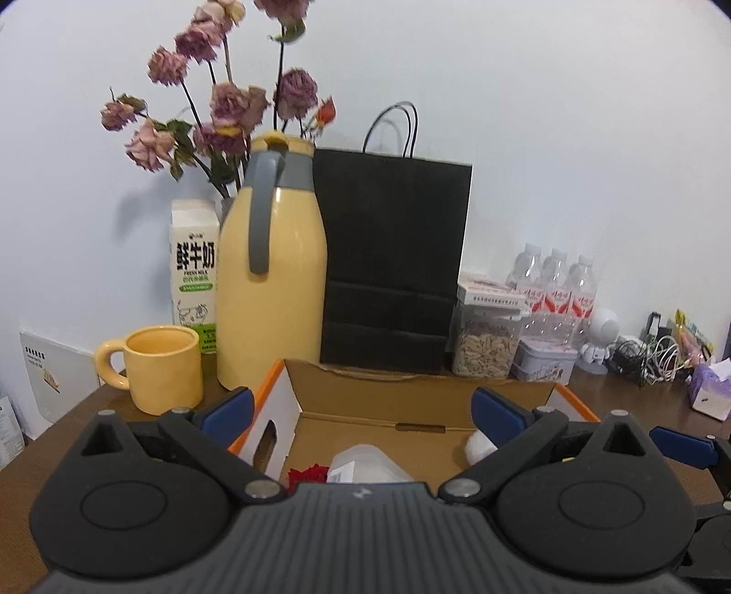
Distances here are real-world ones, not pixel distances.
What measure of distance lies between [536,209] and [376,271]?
1.116 ft

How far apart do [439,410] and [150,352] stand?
1.145ft

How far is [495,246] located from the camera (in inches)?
23.12

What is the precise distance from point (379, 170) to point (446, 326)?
251mm

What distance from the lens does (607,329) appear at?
54.8 centimetres

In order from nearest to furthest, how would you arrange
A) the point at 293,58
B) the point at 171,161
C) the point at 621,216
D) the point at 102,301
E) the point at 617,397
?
the point at 171,161, the point at 617,397, the point at 293,58, the point at 621,216, the point at 102,301

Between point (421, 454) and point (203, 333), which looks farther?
point (203, 333)

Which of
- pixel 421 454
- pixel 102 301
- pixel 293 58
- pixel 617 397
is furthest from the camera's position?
pixel 102 301

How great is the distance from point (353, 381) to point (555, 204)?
1.679ft

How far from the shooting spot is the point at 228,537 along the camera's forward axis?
4.3cm

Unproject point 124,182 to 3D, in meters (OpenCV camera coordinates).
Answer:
(-0.519, -0.267, 0.572)

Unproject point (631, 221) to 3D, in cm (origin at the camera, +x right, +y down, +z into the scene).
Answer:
(58.5, -18.3, 55.5)

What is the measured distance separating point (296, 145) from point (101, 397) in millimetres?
381

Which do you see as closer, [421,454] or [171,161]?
[421,454]

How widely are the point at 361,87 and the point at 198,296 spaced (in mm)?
449

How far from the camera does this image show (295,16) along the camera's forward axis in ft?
0.89

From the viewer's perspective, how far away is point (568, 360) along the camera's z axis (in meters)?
0.50

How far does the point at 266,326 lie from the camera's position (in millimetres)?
365

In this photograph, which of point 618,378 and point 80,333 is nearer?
point 618,378

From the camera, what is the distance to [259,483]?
0.06 meters

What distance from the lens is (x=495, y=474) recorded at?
0.209 ft

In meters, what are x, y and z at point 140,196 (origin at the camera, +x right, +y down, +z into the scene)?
(-0.467, -0.228, 0.580)

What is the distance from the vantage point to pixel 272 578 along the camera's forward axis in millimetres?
36
